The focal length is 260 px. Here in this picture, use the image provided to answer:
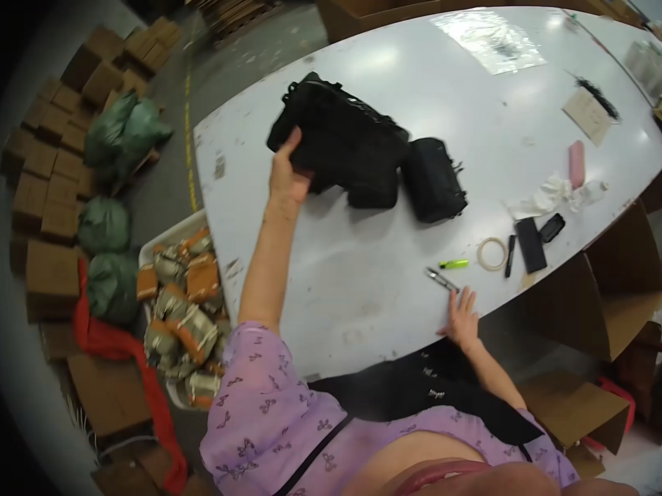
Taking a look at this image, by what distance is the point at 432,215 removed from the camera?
0.606 m

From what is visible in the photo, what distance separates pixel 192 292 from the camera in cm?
90.2

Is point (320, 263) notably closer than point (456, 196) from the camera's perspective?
No

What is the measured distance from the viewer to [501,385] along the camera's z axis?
1.145 ft

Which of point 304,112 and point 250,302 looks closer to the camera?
point 304,112

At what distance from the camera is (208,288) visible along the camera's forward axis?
89.8 centimetres

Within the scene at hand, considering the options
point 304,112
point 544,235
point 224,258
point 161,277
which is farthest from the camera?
point 161,277

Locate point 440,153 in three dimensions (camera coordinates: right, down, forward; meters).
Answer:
(0.285, -0.253, 0.594)

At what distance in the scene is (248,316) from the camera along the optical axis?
392 mm

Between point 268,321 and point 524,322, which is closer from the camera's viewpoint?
point 268,321

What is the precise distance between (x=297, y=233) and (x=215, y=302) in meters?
0.467

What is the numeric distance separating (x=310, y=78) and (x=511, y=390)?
0.637 m

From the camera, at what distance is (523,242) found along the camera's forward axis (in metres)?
0.578

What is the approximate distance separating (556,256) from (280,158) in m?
0.801

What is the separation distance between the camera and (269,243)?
38.2 cm

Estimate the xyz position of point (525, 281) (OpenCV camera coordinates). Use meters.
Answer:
(0.554, 0.100, 0.570)

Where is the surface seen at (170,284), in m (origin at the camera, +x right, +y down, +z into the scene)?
(-0.707, 0.157, 0.944)

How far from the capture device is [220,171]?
0.910 m

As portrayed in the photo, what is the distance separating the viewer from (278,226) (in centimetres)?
38.0

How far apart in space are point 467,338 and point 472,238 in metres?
0.283

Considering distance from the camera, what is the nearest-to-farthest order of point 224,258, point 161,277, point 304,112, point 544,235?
point 304,112 < point 544,235 < point 224,258 < point 161,277

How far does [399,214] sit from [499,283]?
0.355 m

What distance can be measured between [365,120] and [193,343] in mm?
885
